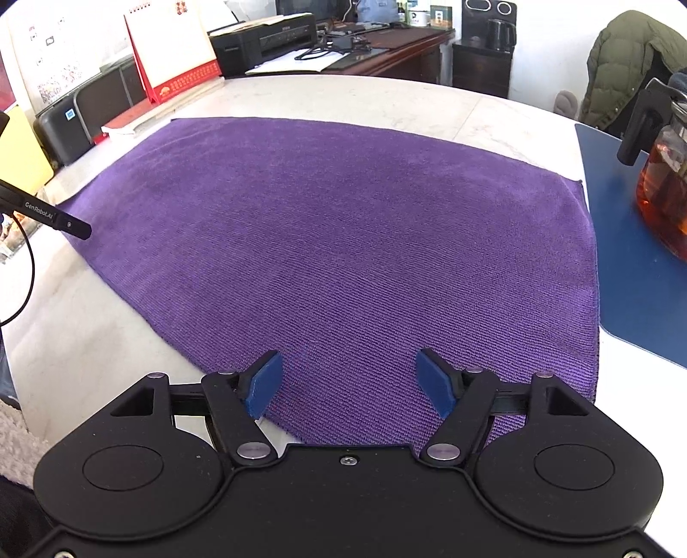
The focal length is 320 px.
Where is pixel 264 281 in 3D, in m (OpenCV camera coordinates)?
(-0.057, -0.001, 0.215)

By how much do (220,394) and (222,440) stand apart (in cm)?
2.3

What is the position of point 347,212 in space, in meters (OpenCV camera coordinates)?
(-0.001, -0.056, 0.252)

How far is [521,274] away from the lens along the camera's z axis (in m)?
0.20

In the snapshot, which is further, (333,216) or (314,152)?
(314,152)

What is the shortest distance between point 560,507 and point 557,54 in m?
1.99

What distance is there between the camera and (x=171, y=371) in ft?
0.58

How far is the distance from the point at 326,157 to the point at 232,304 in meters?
0.19

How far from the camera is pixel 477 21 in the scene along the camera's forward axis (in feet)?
3.83

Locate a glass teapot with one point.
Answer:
(665,189)

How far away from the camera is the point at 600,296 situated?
17.7cm

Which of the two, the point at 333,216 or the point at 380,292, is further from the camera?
the point at 333,216

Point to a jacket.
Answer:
(627, 64)

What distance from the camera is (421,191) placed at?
262 mm

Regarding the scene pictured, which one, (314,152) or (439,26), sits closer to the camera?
(314,152)

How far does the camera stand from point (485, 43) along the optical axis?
1.21 metres

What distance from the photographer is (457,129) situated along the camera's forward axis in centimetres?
34.1

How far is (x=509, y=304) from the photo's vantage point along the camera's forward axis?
18.4cm

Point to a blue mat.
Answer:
(635, 257)

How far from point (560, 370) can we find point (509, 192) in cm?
17.0
